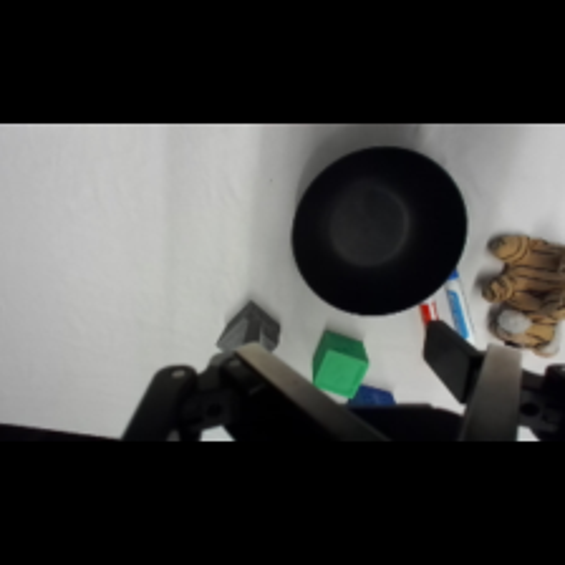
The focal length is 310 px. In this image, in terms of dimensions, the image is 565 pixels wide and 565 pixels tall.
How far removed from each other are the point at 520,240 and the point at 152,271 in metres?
0.444

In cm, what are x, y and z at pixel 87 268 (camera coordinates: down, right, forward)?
(-2.4, -26.8, 41.6)

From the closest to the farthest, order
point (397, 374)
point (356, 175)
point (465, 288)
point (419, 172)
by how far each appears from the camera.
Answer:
point (419, 172), point (356, 175), point (465, 288), point (397, 374)

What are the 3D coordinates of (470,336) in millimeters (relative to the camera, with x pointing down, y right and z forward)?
(64, 236, 386)

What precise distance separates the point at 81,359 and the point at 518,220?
619mm

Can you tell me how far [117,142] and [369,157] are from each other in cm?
29.0

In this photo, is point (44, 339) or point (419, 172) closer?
point (419, 172)

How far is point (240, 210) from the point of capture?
374mm

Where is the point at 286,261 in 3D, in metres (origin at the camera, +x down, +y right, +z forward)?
(-0.032, 0.003, 0.390)

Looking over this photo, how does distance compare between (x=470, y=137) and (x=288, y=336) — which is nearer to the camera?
(x=470, y=137)

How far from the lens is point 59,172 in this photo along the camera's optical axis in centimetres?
37.7

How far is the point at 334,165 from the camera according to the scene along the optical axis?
29.5cm

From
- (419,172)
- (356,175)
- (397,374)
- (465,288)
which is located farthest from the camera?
(397,374)

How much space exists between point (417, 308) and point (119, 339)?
42.1 cm

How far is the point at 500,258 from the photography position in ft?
1.137

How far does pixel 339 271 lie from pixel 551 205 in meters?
0.246

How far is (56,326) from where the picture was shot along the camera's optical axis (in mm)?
451

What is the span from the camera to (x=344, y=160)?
0.295 m

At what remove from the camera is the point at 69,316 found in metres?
0.443

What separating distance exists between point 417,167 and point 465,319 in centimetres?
19.7

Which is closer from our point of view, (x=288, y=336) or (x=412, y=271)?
(x=412, y=271)

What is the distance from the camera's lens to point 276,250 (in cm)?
38.6

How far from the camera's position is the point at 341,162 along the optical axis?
29.9 cm
